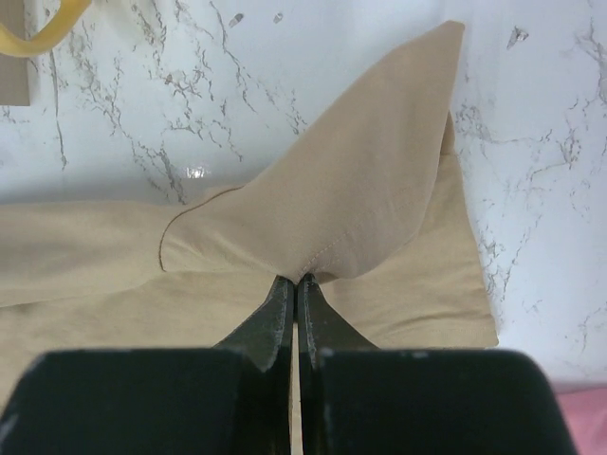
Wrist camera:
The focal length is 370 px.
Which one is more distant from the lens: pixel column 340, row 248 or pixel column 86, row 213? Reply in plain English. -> The farther one is pixel column 86, row 213.
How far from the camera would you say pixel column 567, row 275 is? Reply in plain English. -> The depth is 25.4 centimetres.
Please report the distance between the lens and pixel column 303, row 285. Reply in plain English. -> Roughly 12.5 centimetres from the viewpoint.
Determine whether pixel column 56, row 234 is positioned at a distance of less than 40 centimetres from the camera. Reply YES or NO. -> YES
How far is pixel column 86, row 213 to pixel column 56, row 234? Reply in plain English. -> Straight line: 2.8 centimetres.
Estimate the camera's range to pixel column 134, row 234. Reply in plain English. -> 23.7 centimetres, roughly.
